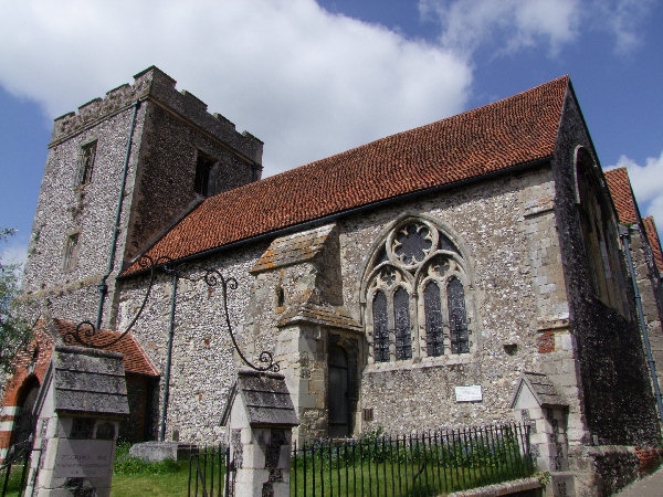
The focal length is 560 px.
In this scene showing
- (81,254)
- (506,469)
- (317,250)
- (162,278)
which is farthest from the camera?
(81,254)

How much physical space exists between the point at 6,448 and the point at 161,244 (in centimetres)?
687

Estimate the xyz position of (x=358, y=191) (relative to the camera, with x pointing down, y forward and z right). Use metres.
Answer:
(-1.36, 13.42, 0.65)

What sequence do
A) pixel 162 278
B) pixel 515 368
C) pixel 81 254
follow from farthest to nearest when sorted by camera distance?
pixel 81 254
pixel 162 278
pixel 515 368

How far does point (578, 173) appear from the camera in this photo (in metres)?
12.8

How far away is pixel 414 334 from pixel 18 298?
15.0m

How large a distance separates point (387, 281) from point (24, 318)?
43.2 ft

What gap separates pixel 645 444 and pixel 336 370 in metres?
6.69

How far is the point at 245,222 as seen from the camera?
15.4 metres

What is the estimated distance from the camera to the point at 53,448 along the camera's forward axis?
515cm

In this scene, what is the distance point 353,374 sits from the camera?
37.9 ft

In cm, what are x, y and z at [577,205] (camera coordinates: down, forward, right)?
(-90, 1188, 520)

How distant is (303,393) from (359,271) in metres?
3.18

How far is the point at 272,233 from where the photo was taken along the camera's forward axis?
44.4ft

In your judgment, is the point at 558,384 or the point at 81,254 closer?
the point at 558,384

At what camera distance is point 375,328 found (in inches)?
468

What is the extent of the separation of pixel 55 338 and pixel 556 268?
11101mm

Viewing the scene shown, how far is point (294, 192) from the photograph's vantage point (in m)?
16.0

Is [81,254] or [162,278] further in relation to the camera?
[81,254]

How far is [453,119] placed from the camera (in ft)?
50.8

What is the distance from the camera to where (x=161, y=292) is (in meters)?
15.7

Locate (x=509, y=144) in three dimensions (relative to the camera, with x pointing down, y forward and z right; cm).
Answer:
(-219, 1179, 375)

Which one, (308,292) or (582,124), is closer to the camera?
(308,292)
